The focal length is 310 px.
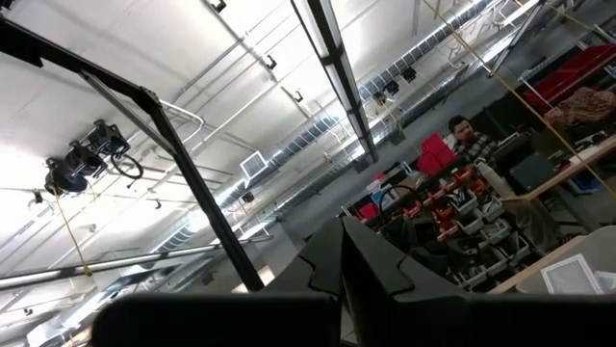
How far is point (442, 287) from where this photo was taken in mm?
58

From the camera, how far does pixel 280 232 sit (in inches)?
207.01

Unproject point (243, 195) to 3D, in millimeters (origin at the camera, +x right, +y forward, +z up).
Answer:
(-1002, 4736, -305)

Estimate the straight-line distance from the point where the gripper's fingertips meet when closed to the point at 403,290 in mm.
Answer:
52

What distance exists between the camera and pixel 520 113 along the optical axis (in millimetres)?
3807

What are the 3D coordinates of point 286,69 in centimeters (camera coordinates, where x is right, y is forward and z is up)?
(-24.5, 335.5, 113.1)

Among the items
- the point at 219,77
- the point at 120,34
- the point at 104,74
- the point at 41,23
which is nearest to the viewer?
the point at 104,74

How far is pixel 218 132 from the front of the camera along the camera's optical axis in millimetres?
3571

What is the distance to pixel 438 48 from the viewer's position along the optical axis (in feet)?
13.667

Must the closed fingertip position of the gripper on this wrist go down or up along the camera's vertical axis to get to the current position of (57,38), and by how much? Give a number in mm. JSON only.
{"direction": "up", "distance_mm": 887}

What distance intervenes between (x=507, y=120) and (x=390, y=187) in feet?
8.142

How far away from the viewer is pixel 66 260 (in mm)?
3720

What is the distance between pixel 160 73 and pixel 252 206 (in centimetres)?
290.5

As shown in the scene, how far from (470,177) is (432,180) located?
0.851 ft

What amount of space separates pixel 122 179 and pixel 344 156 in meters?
3.087

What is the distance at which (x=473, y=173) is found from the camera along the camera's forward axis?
2.275 meters

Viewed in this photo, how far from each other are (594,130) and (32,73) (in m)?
4.126

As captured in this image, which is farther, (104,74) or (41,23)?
(41,23)

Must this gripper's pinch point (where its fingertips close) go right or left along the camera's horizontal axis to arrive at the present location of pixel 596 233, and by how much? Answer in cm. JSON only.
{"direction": "right", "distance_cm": 49.7}

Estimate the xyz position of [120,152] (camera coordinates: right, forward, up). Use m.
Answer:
(-1.739, 2.859, 0.205)

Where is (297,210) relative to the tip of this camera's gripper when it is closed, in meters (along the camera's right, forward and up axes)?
(-0.198, 5.139, -0.578)

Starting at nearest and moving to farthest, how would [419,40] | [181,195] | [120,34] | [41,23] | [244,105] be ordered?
[41,23] → [120,34] → [244,105] → [419,40] → [181,195]

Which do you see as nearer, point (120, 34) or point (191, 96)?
point (120, 34)

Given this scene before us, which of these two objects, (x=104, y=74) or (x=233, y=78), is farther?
(x=233, y=78)

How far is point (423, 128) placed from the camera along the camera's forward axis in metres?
4.736

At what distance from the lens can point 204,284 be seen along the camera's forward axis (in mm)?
5243

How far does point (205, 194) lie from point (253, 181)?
370.1 centimetres
